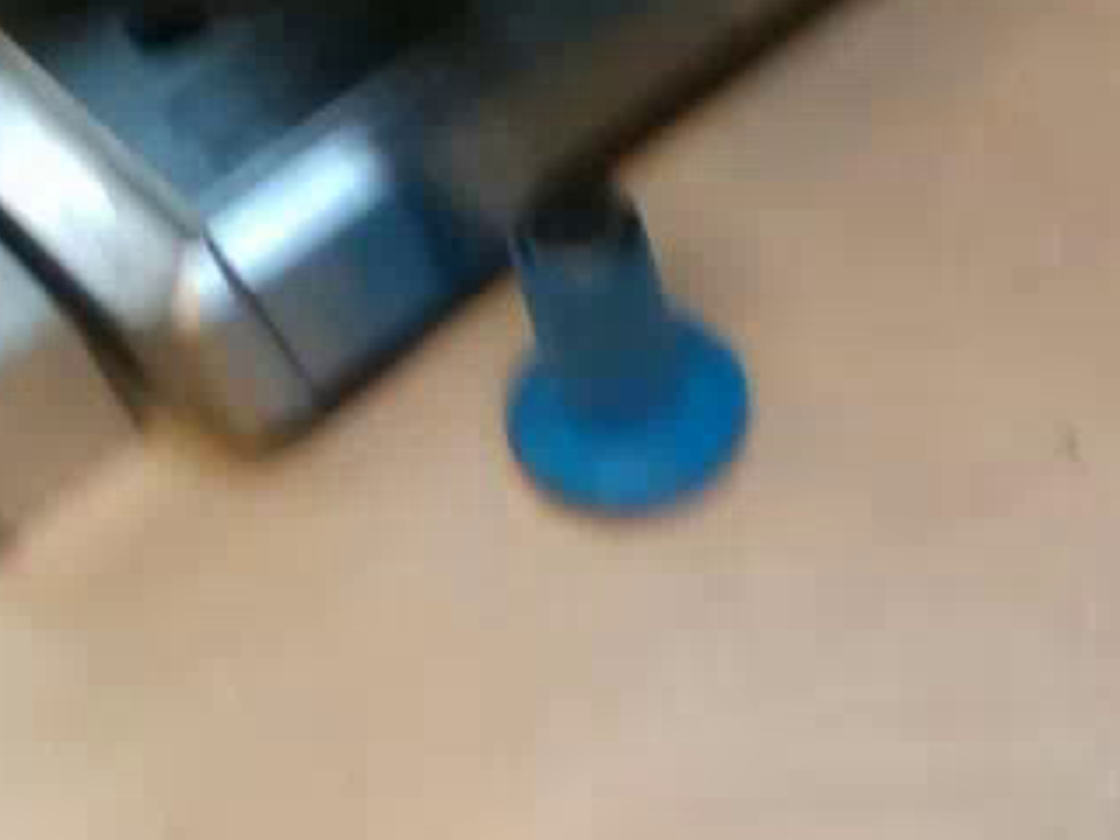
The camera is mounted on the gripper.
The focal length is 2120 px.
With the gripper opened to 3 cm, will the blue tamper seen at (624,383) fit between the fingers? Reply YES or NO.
NO
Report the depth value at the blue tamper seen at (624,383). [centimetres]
40.8 cm
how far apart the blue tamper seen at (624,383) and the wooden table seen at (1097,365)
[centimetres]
10.0 cm
